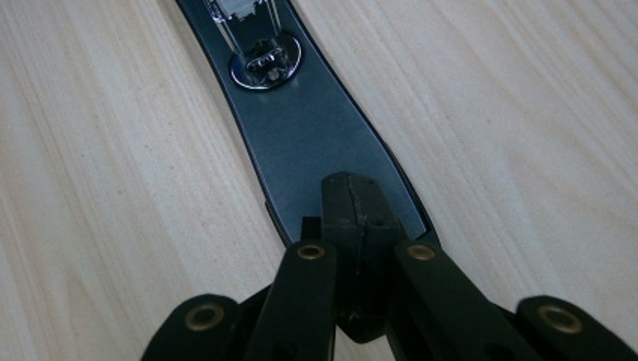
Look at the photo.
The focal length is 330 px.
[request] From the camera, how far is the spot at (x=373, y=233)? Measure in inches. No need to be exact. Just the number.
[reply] 3
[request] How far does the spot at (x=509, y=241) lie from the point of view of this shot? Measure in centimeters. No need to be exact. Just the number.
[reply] 12
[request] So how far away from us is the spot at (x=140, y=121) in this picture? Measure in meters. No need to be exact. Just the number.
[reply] 0.14
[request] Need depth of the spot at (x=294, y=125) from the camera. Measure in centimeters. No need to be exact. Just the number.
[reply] 12
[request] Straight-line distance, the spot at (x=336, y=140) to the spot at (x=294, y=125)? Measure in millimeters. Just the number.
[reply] 16
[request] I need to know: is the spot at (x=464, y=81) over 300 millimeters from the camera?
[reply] no
